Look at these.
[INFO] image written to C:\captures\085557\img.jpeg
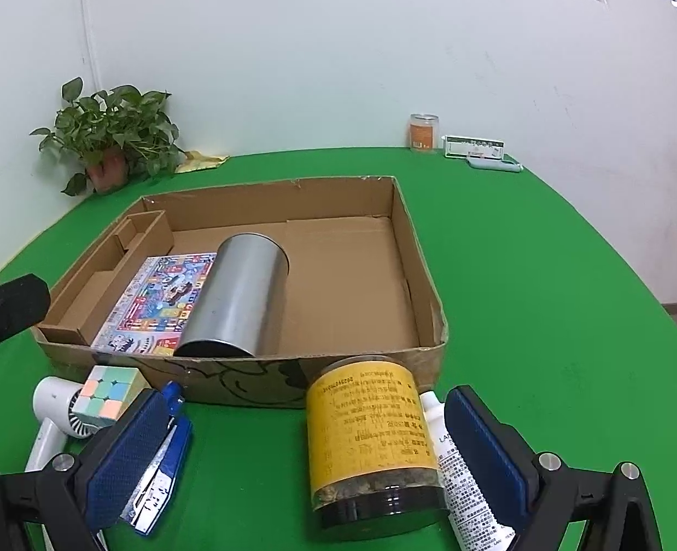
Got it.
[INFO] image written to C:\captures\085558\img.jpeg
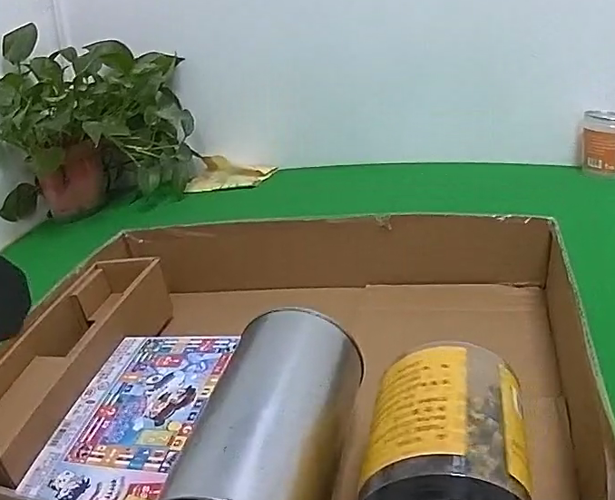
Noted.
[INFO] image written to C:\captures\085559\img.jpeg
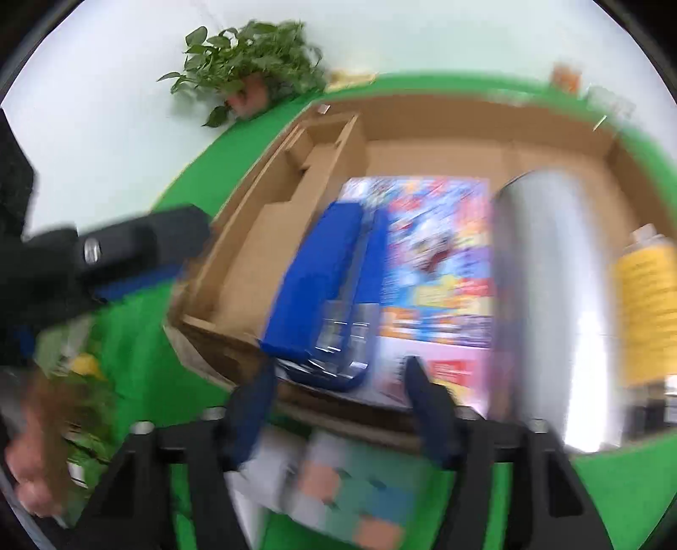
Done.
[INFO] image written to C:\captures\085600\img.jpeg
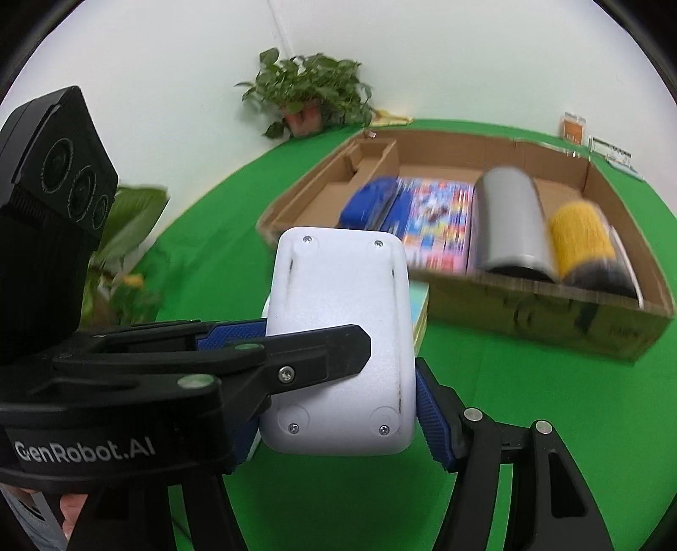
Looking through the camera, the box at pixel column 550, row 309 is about 15.0 cm away.
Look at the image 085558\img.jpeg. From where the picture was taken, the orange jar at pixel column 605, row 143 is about 81.5 cm away.
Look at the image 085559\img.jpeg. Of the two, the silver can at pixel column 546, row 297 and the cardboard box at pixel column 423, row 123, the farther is the cardboard box.
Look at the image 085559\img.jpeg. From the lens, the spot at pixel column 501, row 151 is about 23.9 cm away.
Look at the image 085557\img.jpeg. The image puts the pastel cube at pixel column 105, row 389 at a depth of 22.5 cm.
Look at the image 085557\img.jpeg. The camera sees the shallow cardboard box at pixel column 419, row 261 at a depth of 32.9 cm.
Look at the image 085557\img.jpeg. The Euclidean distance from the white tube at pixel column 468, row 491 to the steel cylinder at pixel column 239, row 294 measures 24.1 cm.
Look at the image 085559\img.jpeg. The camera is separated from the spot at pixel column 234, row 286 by 19.8 cm.
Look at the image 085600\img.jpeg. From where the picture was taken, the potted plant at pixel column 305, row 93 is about 66.8 cm away.
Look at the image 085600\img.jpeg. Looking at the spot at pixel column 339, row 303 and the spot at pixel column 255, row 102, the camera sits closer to the spot at pixel column 339, row 303.
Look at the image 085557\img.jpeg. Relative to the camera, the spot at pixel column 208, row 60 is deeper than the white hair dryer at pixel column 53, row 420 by 60.3 cm.
